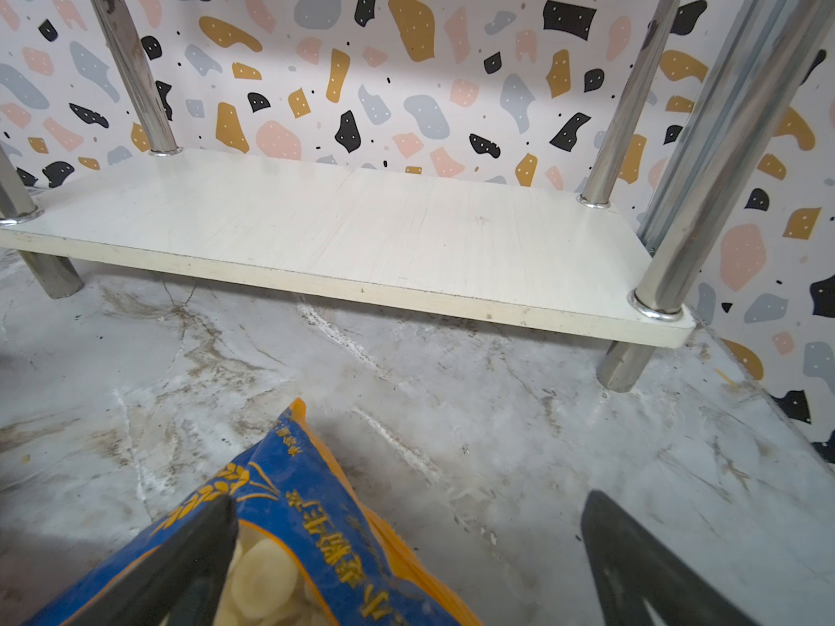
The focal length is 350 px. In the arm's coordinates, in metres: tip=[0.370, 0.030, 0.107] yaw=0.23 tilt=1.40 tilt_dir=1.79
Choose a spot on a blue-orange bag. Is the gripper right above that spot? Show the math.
Blue-orange bag: at (297, 520)
Where the gripper would land: (399, 575)
Gap right in the image ~ -0.037 m
Gap up in the image ~ 0.014 m
Image right, in the arm's axes = (cos(yaw), sin(yaw)) = (cos(0.23), sin(0.23)) = (0.974, 0.228)
Image up, in the arm's axes = (-sin(yaw), cos(yaw)) = (-0.228, 0.974)
Move = gap right * image right + gap up * image up = -0.037 * (0.974, 0.228) + 0.014 * (-0.228, 0.974) = (-0.039, 0.005) m
New position = tip + move = (0.370, 0.030) + (-0.039, 0.005) = (0.331, 0.035) m
Distance to move = sqrt((-0.039)**2 + 0.005**2) = 0.039 m
Lined up (within 0.02 m)? 0.039 >= 0.02, so no
